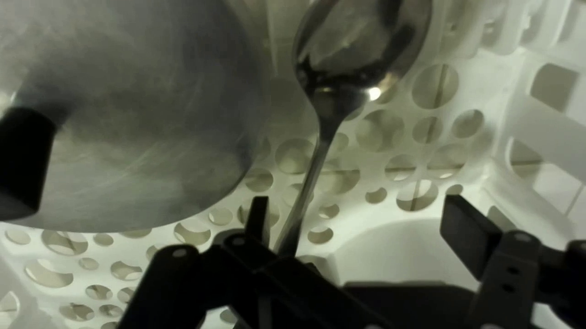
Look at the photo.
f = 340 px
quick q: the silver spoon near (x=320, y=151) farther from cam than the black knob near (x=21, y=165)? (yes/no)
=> Yes.
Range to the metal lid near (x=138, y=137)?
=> 0.121 metres.
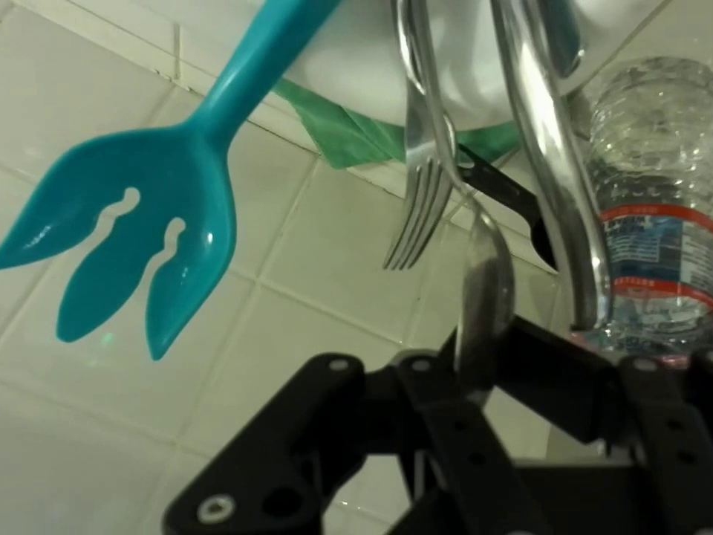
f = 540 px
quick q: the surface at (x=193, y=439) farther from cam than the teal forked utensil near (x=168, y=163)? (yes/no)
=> Yes.
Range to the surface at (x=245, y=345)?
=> 0.356 metres.
